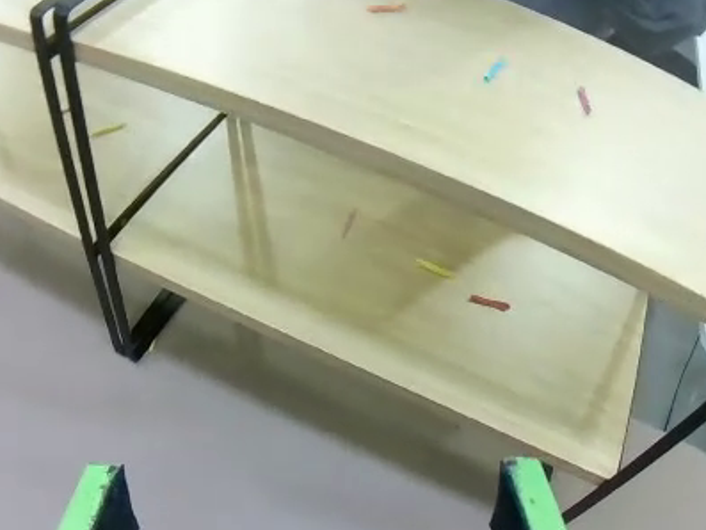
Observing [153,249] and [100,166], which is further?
[100,166]

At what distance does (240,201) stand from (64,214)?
0.140m

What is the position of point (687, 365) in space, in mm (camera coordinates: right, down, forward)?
(955, 270, 1648)

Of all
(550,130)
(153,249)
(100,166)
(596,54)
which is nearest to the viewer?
(550,130)

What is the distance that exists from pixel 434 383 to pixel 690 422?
17.0 centimetres

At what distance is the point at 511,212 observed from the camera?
0.932 feet

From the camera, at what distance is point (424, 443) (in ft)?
1.855

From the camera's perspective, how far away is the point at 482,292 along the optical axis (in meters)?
0.477

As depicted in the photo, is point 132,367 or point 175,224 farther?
point 132,367

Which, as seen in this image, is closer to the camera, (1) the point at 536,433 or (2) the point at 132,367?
(1) the point at 536,433

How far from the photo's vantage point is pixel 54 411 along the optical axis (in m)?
0.527

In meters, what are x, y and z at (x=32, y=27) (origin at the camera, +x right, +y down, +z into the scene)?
(-0.172, -0.133, 0.306)

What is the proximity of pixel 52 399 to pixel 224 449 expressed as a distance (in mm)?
168

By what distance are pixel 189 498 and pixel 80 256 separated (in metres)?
0.286

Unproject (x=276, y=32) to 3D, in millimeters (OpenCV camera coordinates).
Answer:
(-40, -127, 336)

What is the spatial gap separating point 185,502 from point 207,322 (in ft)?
0.589

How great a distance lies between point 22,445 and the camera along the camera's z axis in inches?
19.80

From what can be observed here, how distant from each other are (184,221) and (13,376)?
242mm

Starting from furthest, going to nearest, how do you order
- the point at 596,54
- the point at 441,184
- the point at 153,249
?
1. the point at 153,249
2. the point at 596,54
3. the point at 441,184

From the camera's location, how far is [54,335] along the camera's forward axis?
0.574 m

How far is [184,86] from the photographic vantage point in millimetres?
307

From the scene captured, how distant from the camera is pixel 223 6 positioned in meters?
0.346

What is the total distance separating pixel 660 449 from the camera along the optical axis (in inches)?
13.55
